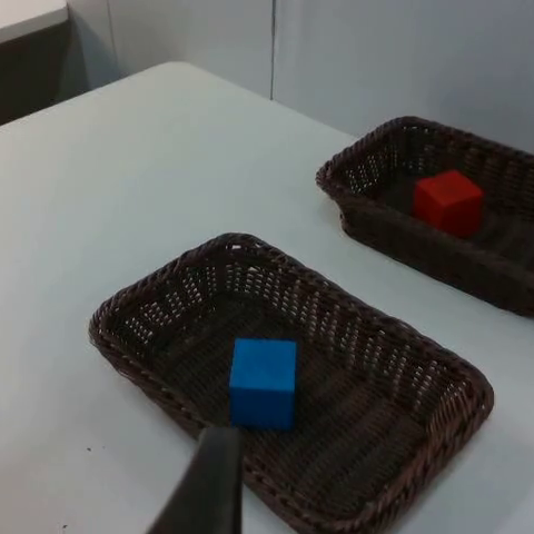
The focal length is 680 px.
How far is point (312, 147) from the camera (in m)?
0.894
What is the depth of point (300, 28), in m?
0.887
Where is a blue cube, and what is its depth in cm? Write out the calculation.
Pixel: (261, 388)
Opposite edges: (260, 428), (264, 339)
Span in the image = sqrt((264 - 260)^2 + (428 - 339)^2) = 89 px
Actual span: about 7.1 cm
Depth = focal length * actual span / span in the image = 680 * 7.1 / 89 = 54.2 cm
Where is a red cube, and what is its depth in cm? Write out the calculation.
Pixel: (446, 199)
Opposite edges: (416, 184), (481, 216)
Span in the image = sqrt((481 - 416)^2 + (216 - 184)^2) = 72 px
Actual span: about 7.3 cm
Depth = focal length * actual span / span in the image = 680 * 7.3 / 72 = 68.9 cm
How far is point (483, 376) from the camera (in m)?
0.511
